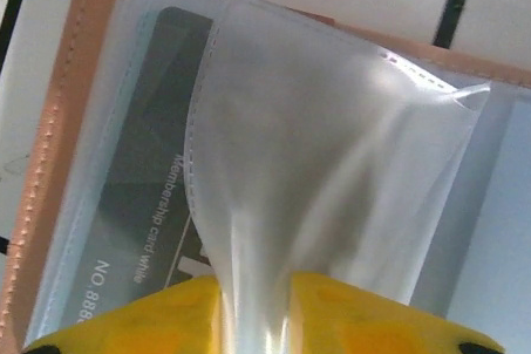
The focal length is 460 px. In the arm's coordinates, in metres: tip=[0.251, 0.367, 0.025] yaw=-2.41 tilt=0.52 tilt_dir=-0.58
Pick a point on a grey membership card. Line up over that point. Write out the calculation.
Grey membership card: at (145, 182)
Spot straight below the gripper: (257, 296)
Offset right in the image ≈ -0.025 m
Offset up in the image ≈ 0.023 m
Image right, in the arm's axes = (cos(yaw), sin(yaw)) = (cos(-2.41), sin(-2.41)) = (-0.744, -0.668)
Image up, in the arm's axes = (-sin(yaw), cos(yaw)) = (0.668, -0.744)
Move = offset right × image right + offset up × image up = -0.025 × (-0.744, -0.668) + 0.023 × (0.668, -0.744) = (0.034, 0.000) m
Goal = tip + move = (0.251, 0.367) + (0.034, 0.000) = (0.285, 0.367) m
Length of the move = √(0.034² + 0.000²) = 0.034 m
Lined up before the move (within 0.02 m)? 0.034 ≥ 0.02, so no
